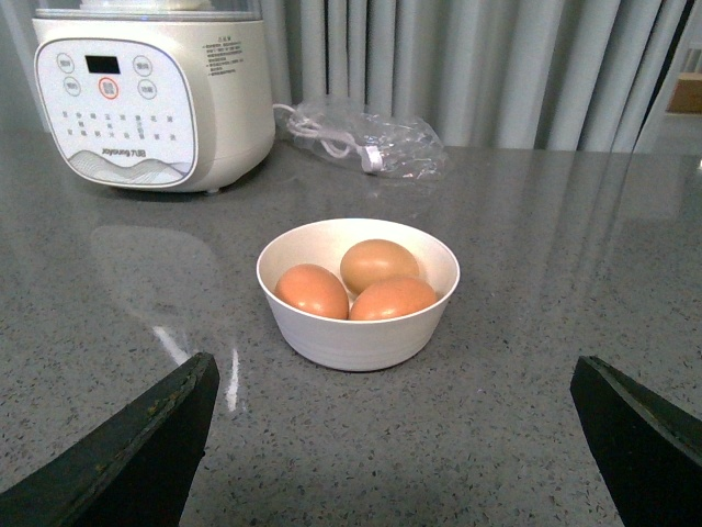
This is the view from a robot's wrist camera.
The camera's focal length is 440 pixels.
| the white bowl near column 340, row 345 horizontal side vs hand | left |
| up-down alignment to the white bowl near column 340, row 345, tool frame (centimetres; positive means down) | 7.6 |
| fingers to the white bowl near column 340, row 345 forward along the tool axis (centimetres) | 9.8 |
